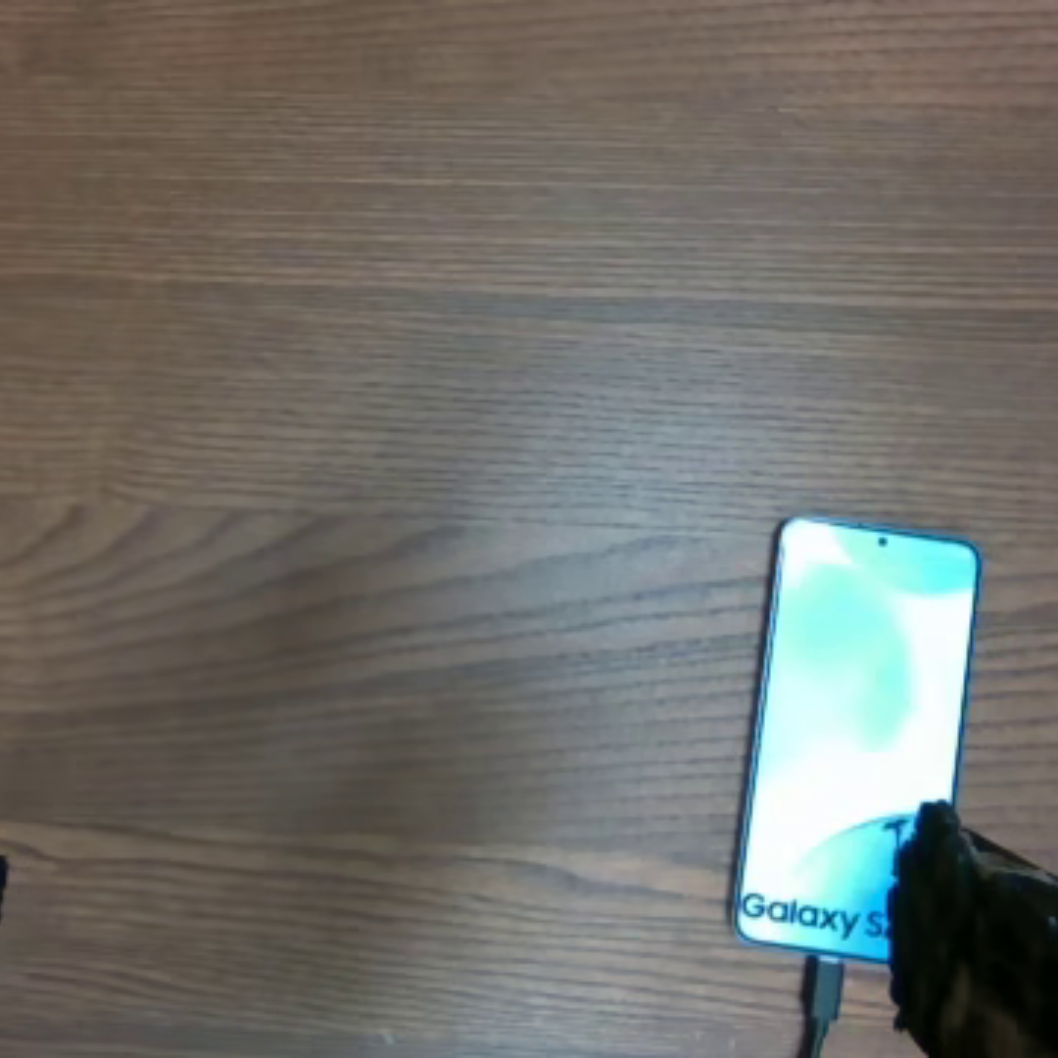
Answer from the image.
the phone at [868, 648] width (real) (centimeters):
8
